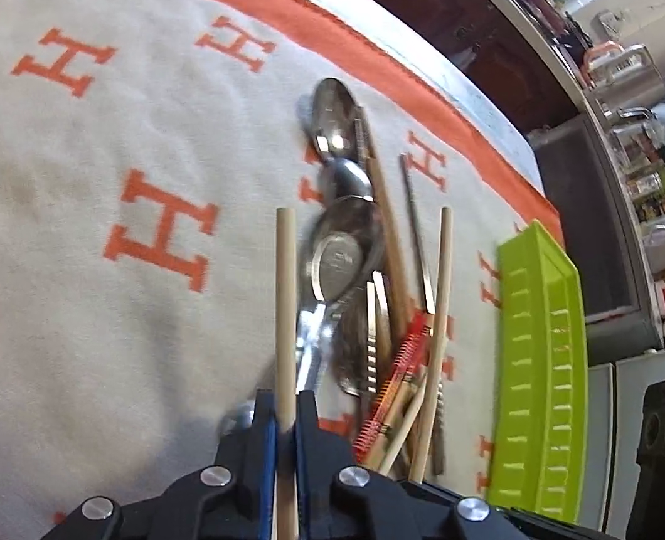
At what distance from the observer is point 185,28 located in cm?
19.6

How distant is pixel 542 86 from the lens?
2.802ft

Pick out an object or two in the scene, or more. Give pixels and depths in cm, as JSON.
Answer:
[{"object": "lime green tray", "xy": [542, 353], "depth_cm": 25.9}, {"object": "pale chopstick", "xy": [285, 290], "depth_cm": 11.4}]

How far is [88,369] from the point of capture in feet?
0.39

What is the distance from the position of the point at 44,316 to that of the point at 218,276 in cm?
7.7

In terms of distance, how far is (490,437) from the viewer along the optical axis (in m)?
0.26

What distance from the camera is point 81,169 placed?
0.14 m

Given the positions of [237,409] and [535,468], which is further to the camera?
[535,468]

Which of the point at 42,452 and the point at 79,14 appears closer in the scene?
the point at 42,452

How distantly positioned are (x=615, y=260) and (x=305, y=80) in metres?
0.79

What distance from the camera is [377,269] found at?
207 mm

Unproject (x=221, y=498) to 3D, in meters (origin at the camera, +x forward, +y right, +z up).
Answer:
(0.066, -0.022, -0.046)

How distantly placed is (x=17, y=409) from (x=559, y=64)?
114.3cm

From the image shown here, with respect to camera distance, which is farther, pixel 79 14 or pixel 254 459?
pixel 79 14

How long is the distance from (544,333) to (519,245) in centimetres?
8.9

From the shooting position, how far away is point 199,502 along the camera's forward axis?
6.2 cm

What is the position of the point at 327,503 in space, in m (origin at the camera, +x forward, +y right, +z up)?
(0.070, 0.000, -0.048)

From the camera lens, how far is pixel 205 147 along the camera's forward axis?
0.589ft
